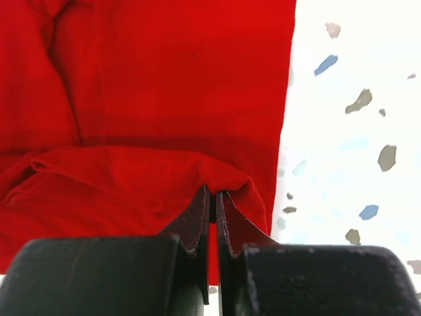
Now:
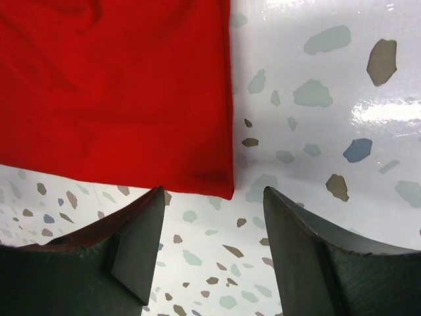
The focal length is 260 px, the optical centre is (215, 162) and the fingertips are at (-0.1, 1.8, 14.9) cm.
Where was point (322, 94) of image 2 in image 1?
[346, 174]
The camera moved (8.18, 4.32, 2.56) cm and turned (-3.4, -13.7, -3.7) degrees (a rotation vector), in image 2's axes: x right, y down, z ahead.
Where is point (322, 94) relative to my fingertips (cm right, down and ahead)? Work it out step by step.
In image 1: (346, 174)
Lens distortion: small
Corrected for the turn = (346, 174) rotated by (3.4, 13.7, 3.7) degrees = (435, 171)
Parallax in x = 435 - 322 = 113 px
Pixels from centre = 435 - 215 = 220 px
Depth = (focal length * move right - pixels from centre * move ahead) / parallax = (260 * 8.18 - 220 * 2.56) / 113 = (2126.8 - 563.2) / 113 = 1563.6 / 113 = 13.8 cm
Right of the camera = (x - centre x) * depth / focal length = (322 - 215) * 13.8 / 260 = 5.7 cm
Down from the camera = (y - centre y) * depth / focal length = (94 - 162) * 13.8 / 260 = -3.6 cm
Offset = (right, down, depth) - fingertips = (5.7, -3.6, 13.8) - (-0.1, 1.8, 14.9) = (5.8, -5.4, -1.1) cm
Is that point where the fingertips would close? no
